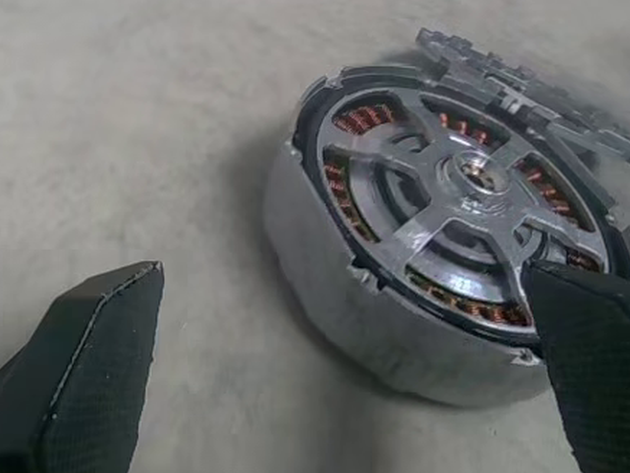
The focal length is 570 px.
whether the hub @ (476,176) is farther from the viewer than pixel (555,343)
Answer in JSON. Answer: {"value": true}
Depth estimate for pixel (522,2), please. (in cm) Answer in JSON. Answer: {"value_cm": 32.3}
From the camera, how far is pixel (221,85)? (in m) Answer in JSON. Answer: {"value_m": 0.178}
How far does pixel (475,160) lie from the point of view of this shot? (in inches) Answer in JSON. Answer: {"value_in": 6.0}
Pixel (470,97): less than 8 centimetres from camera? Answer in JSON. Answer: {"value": false}
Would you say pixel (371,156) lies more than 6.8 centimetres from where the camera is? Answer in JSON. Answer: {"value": true}
